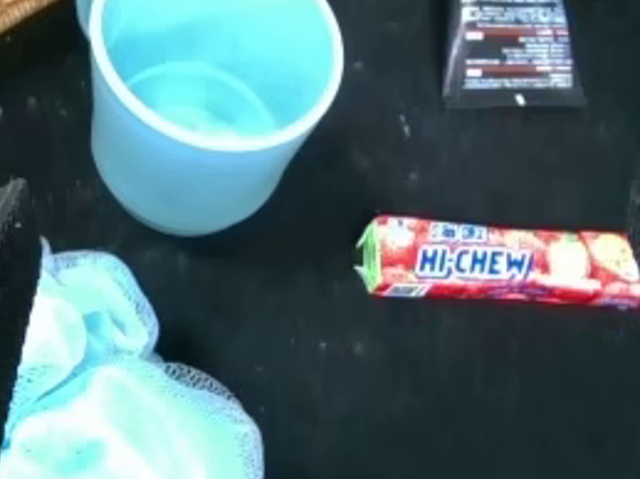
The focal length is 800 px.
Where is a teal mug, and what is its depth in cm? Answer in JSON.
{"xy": [203, 16], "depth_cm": 28.6}
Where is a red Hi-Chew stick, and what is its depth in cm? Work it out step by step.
Position in the image: (428, 258)
Opposite edges: (502, 297), (505, 230)
Size in the image = √((505 - 502)² + (297 - 230)²) = 67 px
True size ≈ 2.7 cm
Depth = focal length · true size / size in the image = 800 · 2.7 / 67 = 32.2 cm
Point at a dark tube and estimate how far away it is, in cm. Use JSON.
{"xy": [507, 55], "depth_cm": 37.6}
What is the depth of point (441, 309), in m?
0.330
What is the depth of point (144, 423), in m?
0.198
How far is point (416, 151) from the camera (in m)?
0.358
